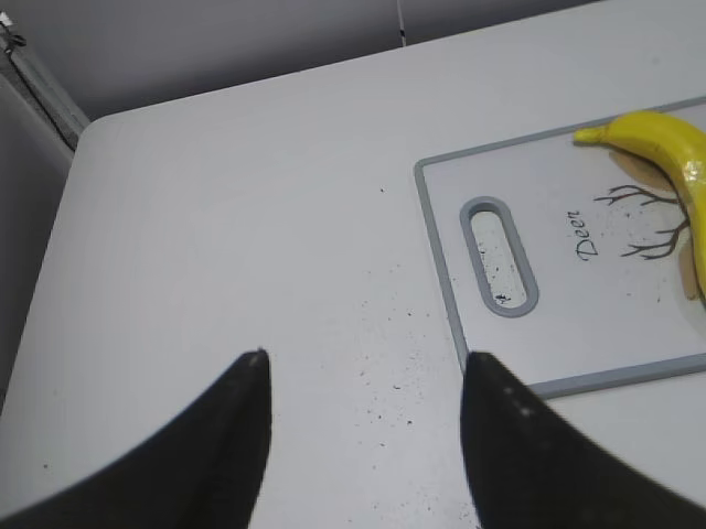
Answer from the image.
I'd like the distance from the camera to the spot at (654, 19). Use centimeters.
53 centimeters
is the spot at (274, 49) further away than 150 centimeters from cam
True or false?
false
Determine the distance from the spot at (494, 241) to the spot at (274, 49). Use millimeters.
353 millimeters
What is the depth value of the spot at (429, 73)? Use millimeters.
553 millimeters
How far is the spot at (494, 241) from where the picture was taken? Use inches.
17 inches
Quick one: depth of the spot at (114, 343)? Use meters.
0.45 meters
